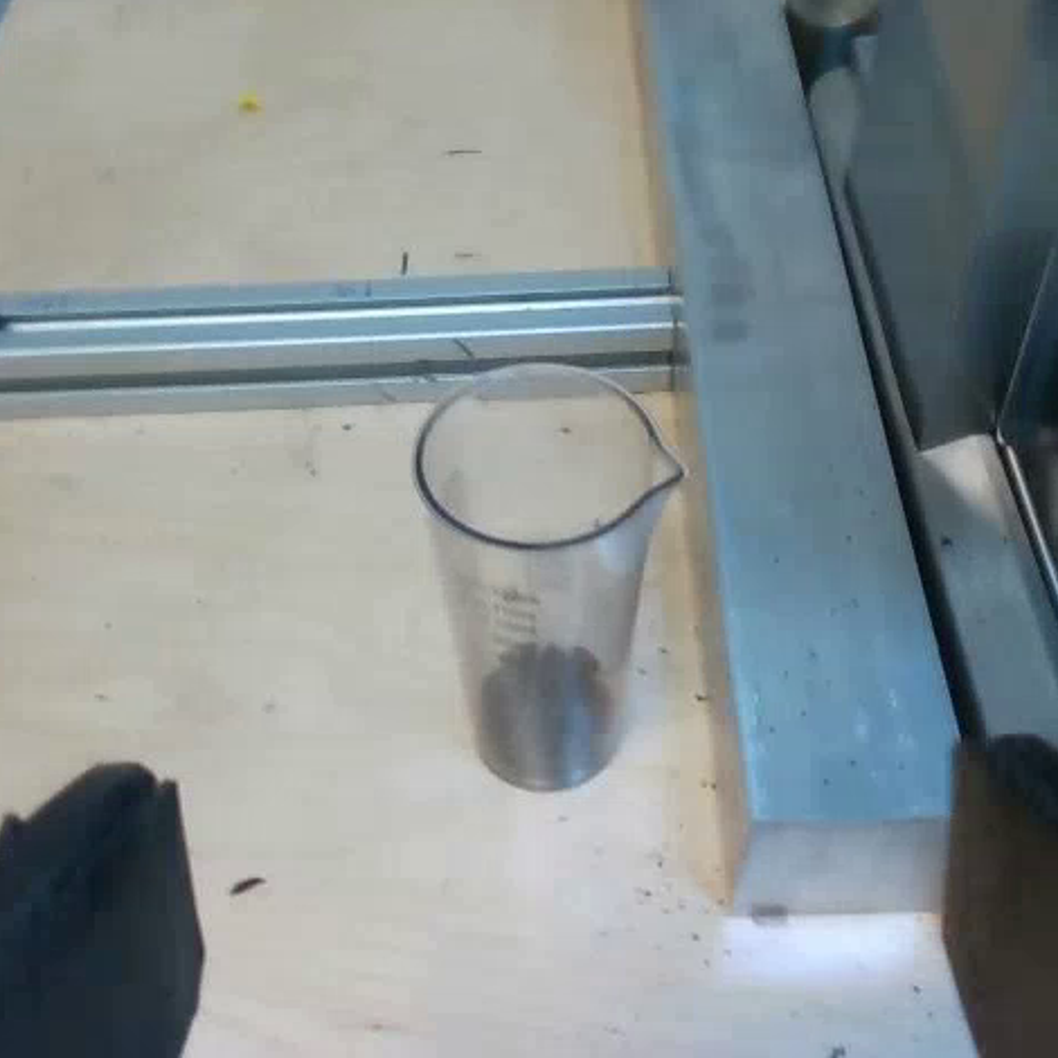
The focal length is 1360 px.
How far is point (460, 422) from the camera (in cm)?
30.7
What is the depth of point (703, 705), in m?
0.379
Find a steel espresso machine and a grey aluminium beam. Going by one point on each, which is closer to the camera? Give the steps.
Steel espresso machine: pixel (1025, 136), depth ≈ 30.0 cm
Grey aluminium beam: pixel (341, 343), depth ≈ 43.2 cm
Depths: 30.0 < 43.2
Closer to the camera: steel espresso machine
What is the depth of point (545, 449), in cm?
32.3
